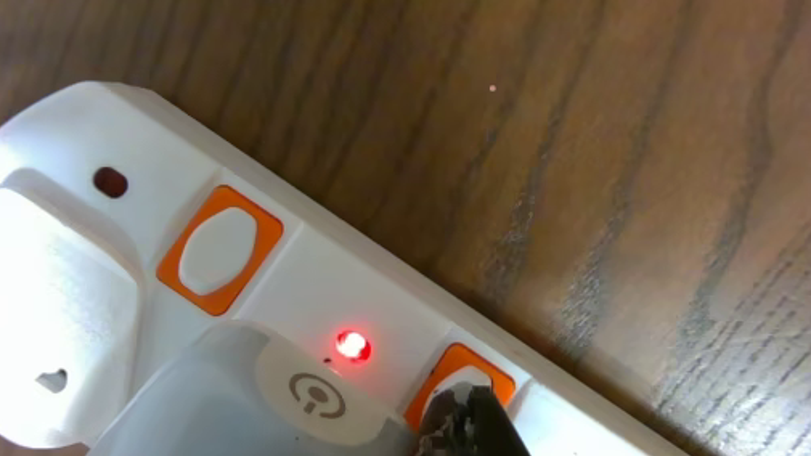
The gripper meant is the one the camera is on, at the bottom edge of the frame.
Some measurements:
what is distance of the orange switch located at (448, 373) to the camera
Reply in plain English.
=> It's about 10.2 cm away.
how far sideways is the red lamp located at (352, 346) from the tool tip
Reply in plain English.
=> Approximately 1.7 cm left.
To get the tool pointing straight at the orange switch located at (448, 373), which way do I go and by how much? Reply in plain English.
=> 0.2 cm right and 0.6 cm up, roughly.
How far is it, along the gripper's heading, from the fingertips to the red lamp located at (352, 346)? Reply in plain English.
=> Looks like 1.1 cm.
